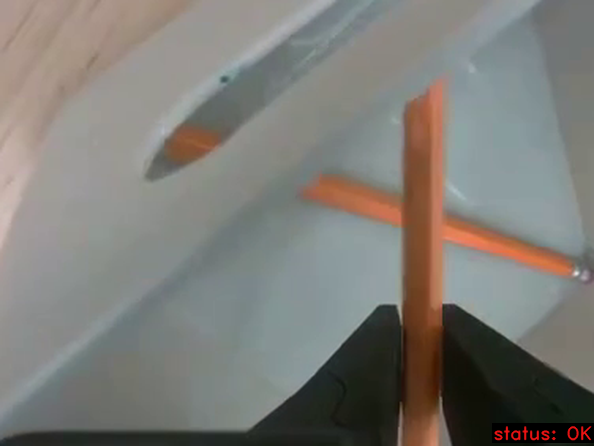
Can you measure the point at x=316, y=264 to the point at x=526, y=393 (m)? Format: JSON {"estimate_m": 0.088}
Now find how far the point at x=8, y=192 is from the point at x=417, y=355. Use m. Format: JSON {"estimate_m": 0.085}
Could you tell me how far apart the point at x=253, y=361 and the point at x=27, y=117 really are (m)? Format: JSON {"estimate_m": 0.088}
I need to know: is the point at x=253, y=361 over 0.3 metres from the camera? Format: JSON {"estimate": false}
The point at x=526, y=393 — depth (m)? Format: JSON {"estimate_m": 0.063}
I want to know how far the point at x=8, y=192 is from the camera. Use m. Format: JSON {"estimate_m": 0.108}
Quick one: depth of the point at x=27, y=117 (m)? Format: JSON {"estimate_m": 0.103}
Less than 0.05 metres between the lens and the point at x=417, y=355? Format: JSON {"estimate": false}
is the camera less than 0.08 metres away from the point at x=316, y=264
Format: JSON {"estimate": false}
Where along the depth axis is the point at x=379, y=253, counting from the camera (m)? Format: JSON {"estimate_m": 0.154}
